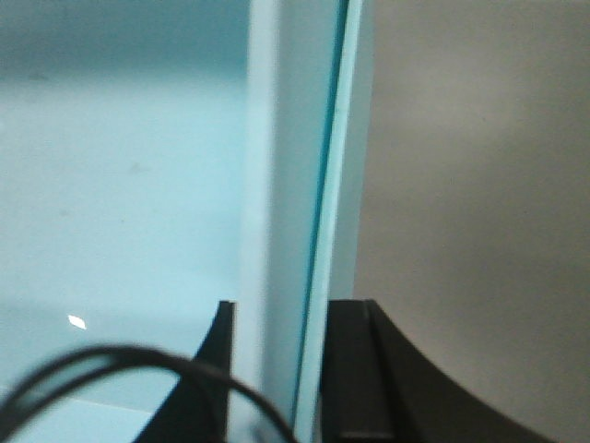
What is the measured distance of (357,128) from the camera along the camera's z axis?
0.703 feet

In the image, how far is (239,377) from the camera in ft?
0.290

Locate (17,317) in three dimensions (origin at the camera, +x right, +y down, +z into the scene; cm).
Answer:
(-13.5, 5.4, 22.5)

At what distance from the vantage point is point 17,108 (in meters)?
0.215

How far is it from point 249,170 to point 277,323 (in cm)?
3.0

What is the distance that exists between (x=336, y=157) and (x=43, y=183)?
155 mm

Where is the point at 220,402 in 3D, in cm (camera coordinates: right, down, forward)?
(-1.3, 3.5, 8.1)

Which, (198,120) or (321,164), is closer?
(321,164)

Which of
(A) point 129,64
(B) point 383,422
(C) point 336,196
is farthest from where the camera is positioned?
(A) point 129,64

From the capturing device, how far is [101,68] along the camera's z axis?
0.206 m

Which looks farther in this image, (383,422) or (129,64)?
(129,64)

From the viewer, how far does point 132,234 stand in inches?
8.37

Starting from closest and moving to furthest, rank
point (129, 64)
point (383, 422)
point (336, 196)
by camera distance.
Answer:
point (383, 422)
point (336, 196)
point (129, 64)

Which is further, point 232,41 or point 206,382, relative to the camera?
point 232,41

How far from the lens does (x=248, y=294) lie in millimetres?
82

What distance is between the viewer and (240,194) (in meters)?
0.209

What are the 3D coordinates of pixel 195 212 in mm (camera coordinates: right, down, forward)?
(-45, 3, 211)

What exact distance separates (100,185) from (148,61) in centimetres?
6.0

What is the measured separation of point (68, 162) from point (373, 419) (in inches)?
7.31

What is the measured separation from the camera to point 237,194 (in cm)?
20.9

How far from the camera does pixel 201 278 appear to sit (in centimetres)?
21.4

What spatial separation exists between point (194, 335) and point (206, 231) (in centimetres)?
5.0

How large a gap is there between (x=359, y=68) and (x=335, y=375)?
106 millimetres
